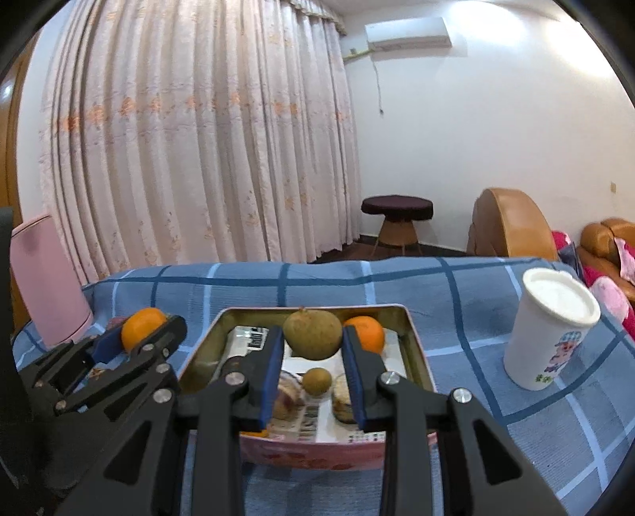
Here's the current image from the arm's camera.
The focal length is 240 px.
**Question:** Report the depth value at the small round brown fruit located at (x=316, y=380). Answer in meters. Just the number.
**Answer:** 0.192

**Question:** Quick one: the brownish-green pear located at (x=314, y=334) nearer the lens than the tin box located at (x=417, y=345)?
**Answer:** yes

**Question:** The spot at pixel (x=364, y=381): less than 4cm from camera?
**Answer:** no

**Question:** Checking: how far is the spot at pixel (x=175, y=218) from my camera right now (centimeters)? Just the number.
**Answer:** 104.1

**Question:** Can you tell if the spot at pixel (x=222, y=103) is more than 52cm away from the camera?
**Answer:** yes

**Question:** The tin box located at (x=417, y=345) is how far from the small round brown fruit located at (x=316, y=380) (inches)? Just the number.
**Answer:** 3.5

